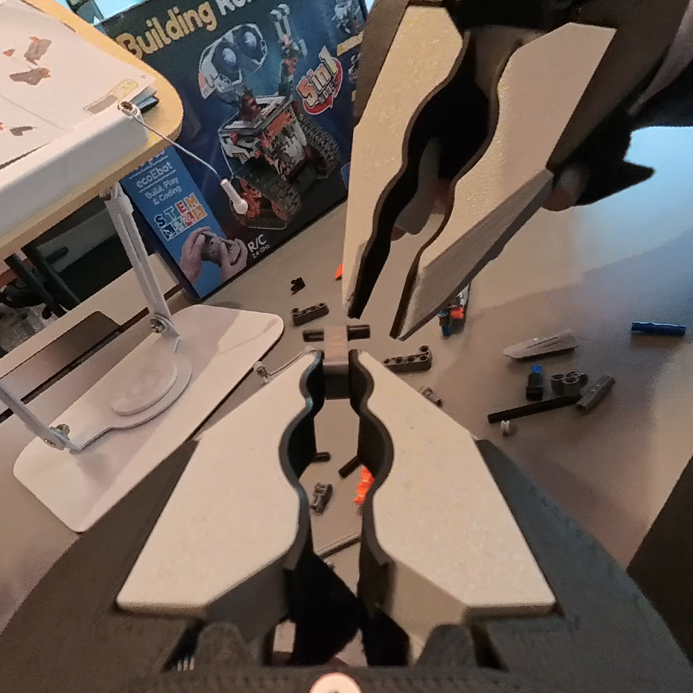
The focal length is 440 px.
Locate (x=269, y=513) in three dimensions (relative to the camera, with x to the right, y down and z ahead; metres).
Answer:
(-0.014, 0.031, 0.074)

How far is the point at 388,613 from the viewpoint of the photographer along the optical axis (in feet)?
0.224

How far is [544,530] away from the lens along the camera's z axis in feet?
0.233

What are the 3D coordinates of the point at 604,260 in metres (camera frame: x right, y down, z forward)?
(0.174, -0.052, 0.307)

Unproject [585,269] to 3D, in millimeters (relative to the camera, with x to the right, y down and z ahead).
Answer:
(161, -47, 307)

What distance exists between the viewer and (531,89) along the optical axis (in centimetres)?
14.0

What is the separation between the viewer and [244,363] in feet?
1.168

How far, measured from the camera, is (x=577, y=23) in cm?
14.0

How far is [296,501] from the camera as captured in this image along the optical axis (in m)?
0.076

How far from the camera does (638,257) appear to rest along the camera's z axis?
11.74 inches

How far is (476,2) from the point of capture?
0.516ft

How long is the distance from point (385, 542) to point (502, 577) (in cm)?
1.9

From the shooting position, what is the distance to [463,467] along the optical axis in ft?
0.279

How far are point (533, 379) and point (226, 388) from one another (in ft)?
0.718
